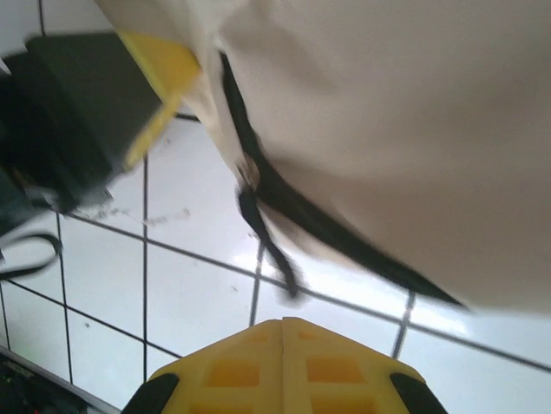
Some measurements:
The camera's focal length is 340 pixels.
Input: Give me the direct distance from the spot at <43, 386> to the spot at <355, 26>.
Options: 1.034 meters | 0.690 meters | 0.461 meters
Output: 0.461 meters
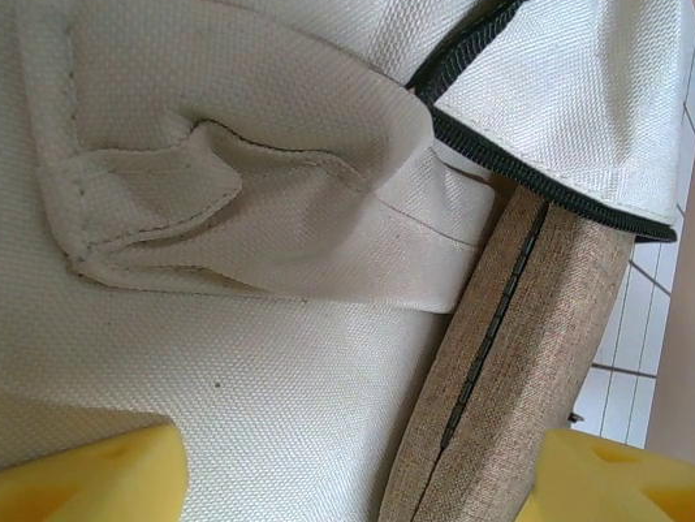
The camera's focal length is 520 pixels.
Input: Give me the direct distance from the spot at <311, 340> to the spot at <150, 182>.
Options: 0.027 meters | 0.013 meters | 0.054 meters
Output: 0.054 meters
